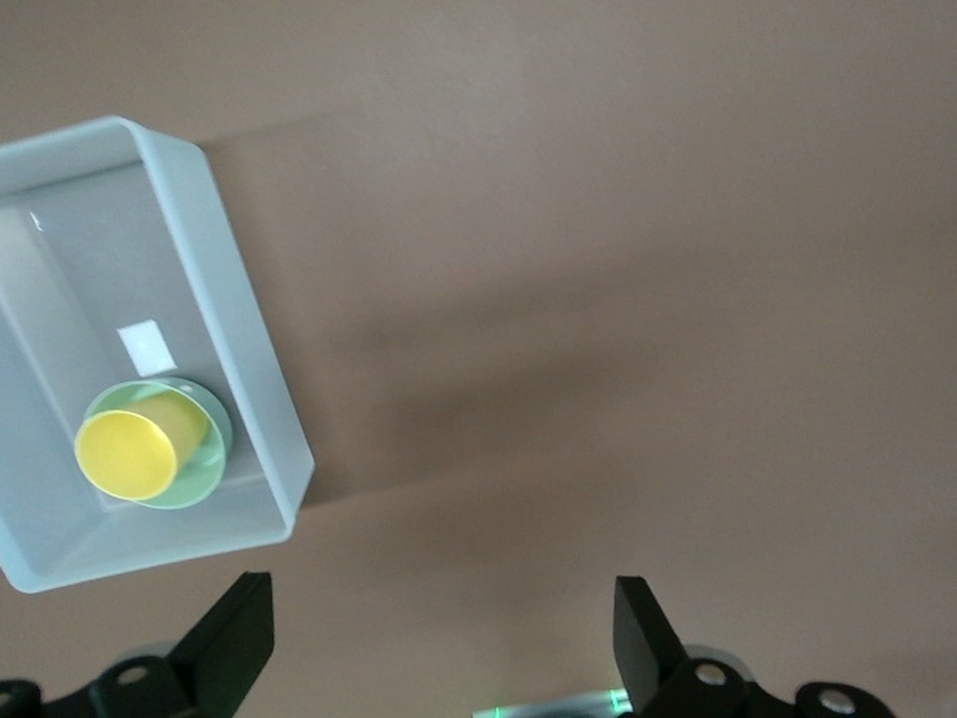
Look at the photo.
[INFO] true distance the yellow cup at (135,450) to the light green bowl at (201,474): 71 mm.
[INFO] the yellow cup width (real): 72 mm.
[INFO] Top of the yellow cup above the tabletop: 89 mm.
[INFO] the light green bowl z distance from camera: 510 mm.
